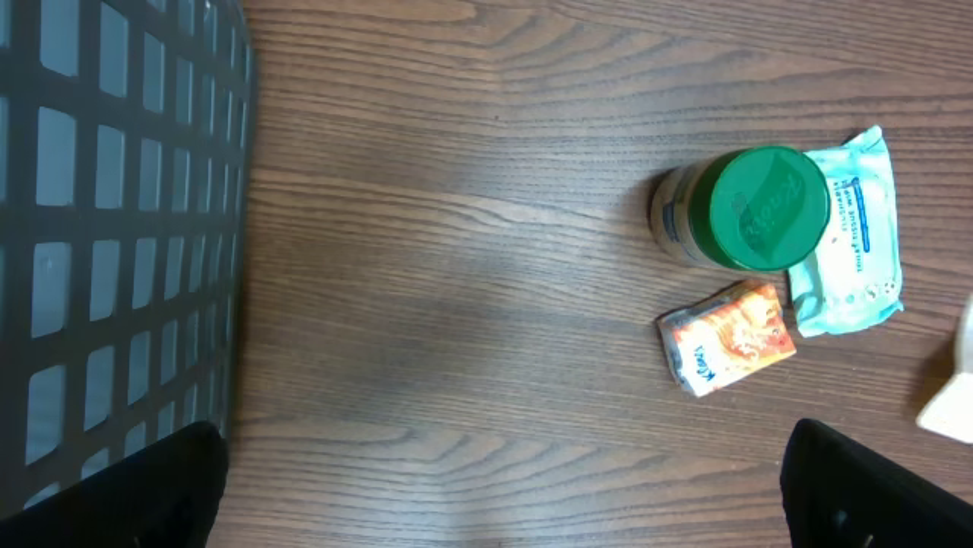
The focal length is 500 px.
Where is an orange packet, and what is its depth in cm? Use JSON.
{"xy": [724, 335], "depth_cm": 31.6}
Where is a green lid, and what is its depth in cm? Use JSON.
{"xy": [757, 203], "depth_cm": 23.8}
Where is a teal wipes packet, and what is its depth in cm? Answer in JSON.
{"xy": [846, 280], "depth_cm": 31.8}
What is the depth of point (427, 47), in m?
0.318
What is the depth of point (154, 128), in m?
0.185
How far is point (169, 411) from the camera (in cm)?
22.4
